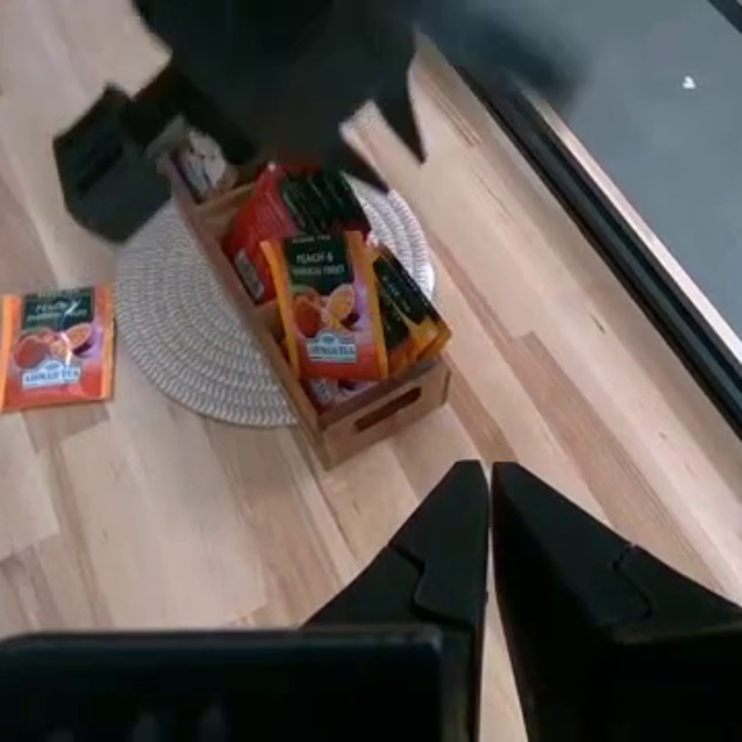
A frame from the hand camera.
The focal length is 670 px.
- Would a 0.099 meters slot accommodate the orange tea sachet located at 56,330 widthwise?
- yes
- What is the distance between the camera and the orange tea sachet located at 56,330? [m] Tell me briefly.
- The orange tea sachet located at 56,330 sits about 0.400 meters away.
